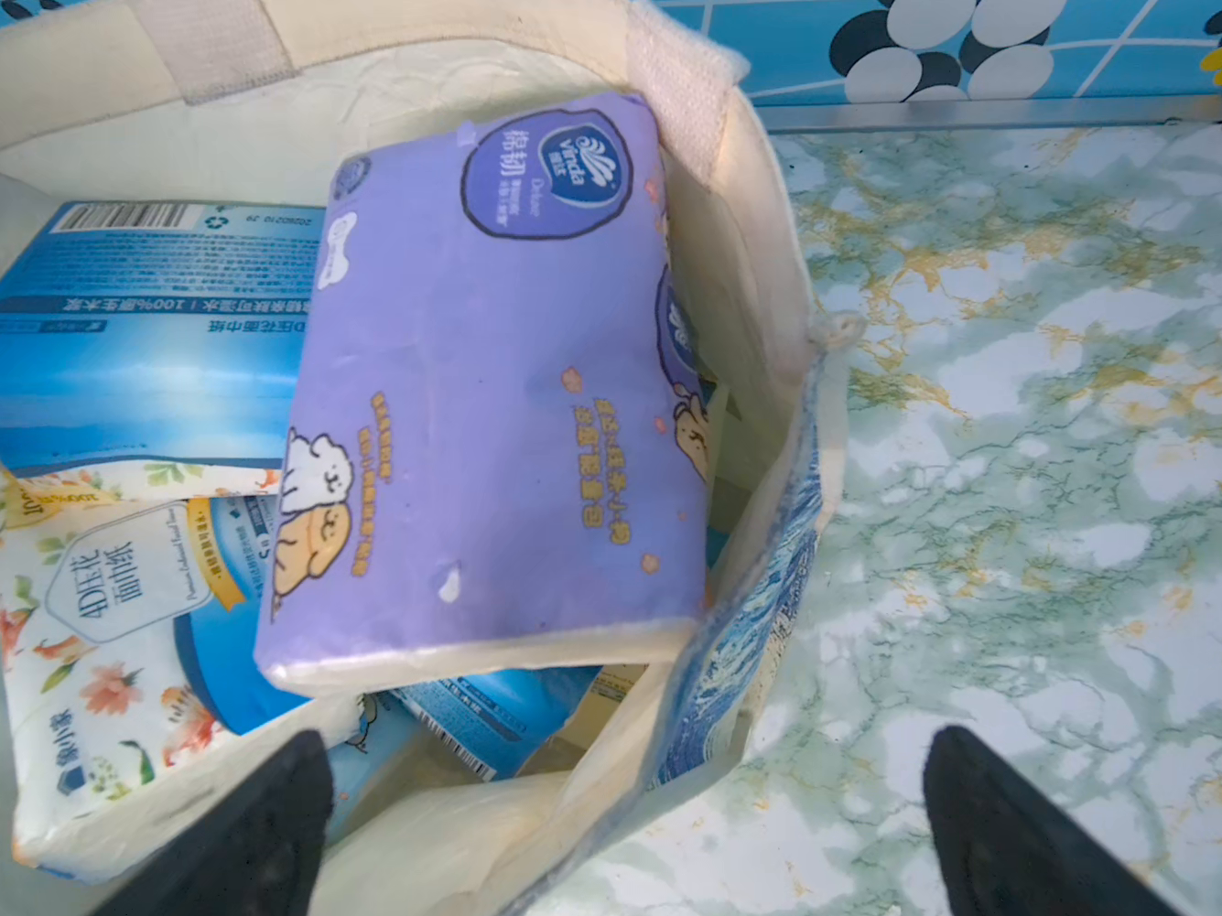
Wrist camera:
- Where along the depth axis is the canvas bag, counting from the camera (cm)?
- 20.2 cm
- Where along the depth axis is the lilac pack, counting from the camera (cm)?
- 12.8 cm
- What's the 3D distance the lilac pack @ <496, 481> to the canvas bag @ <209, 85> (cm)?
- 17.5 cm
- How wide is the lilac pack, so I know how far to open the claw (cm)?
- 9.6 cm
